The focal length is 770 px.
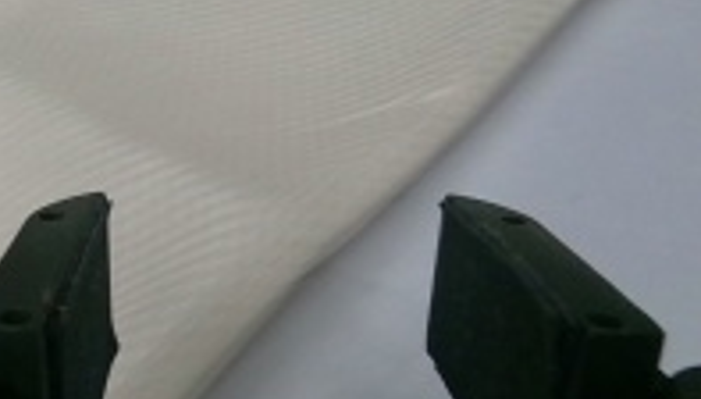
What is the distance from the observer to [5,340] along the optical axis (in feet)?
0.221

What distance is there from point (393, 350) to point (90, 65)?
118 mm

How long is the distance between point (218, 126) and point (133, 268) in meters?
0.048

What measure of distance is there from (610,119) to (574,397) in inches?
5.40

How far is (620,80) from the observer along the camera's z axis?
0.695 ft

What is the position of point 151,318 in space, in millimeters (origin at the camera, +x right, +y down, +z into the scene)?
(-43, 26, 161)

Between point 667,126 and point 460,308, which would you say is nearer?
point 460,308

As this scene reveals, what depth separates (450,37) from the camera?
222 millimetres

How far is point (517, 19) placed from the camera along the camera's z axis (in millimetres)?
225

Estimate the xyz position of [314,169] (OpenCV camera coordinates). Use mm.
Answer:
(-9, -7, 191)

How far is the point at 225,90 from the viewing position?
20.7cm

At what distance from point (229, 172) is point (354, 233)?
3.4cm

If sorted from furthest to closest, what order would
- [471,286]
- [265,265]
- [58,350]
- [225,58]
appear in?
[225,58] → [265,265] → [471,286] → [58,350]

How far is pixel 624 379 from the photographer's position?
0.254 feet

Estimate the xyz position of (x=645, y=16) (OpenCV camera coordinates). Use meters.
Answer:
(0.078, -0.049, 0.228)

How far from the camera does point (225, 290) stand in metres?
0.166

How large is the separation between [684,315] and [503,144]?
55mm

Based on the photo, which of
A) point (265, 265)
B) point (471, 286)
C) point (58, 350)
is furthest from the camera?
point (265, 265)

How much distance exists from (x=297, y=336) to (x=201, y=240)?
33 millimetres

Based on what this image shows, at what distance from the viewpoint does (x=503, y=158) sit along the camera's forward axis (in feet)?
0.640

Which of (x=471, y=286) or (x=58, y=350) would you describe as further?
(x=471, y=286)

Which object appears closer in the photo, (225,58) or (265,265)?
(265,265)

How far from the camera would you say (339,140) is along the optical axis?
0.647 feet
